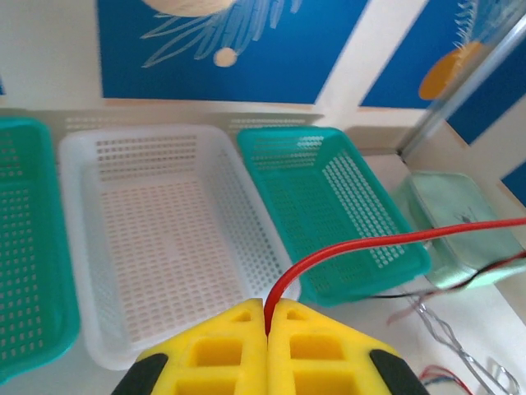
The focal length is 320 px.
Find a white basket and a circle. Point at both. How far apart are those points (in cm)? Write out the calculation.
White basket: at (174, 239), depth: about 53.5 cm
Circle: at (225, 57), depth: about 53.1 cm
Gap in the image plane: about 31.1 cm
Depth gap = 53.5 - 53.1 = 0.4 cm
Total distance = sqrt(gap in the image plane^2 + depth gap^2) = sqrt(31.1^2 + 0.4^2) = 31.1 cm
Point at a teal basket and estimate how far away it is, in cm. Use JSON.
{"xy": [39, 314], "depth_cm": 41.2}
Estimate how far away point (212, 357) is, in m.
0.074
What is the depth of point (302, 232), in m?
0.634
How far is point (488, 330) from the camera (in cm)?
63.7
